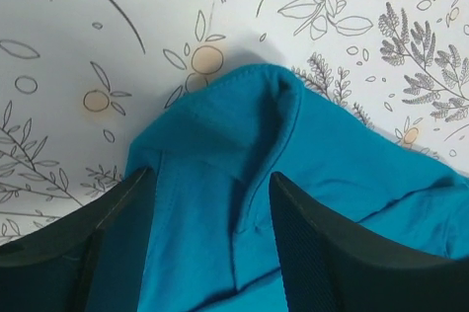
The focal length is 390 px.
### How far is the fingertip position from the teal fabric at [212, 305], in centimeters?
Looks like 8.9 centimeters.

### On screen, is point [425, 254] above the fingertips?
No.

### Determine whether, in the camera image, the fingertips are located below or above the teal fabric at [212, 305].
In the camera image, the fingertips are above the teal fabric at [212, 305].

